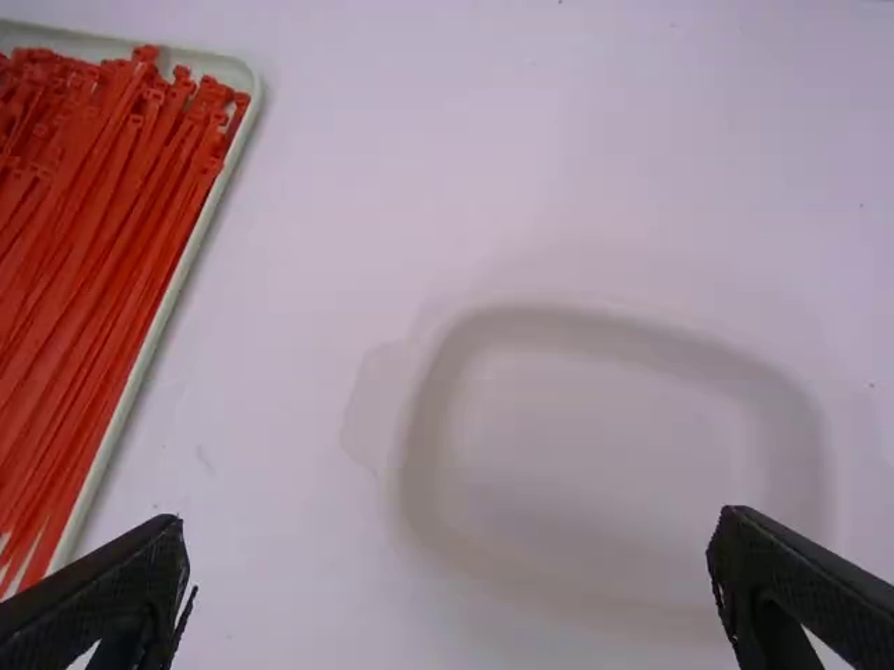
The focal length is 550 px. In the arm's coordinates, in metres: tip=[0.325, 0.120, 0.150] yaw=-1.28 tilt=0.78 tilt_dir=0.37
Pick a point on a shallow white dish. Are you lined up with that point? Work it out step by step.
Shallow white dish: at (601, 433)
Spot straight below the gripper: (481, 533)
Gap right in the picture ~ 0.061 m
Gap up in the picture ~ 0.047 m
Picture right, in the arm's axes = (cos(yaw), sin(yaw)) = (cos(-1.28), sin(-1.28)) = (0.287, -0.958)
Picture up, in the arm's axes = (-sin(yaw), cos(yaw)) = (0.958, 0.287)
Move = gap right * picture right + gap up * picture up = 0.061 * (0.287, -0.958) + 0.047 * (0.958, 0.287) = (0.063, -0.045) m
Goal = tip + move = (0.325, 0.120) + (0.063, -0.045) = (0.388, 0.075) m
Length of the move = sqrt(0.063**2 + (-0.045)**2) = 0.077 m
Lined up (within 0.02 m)? 0.077 >= 0.02, so no
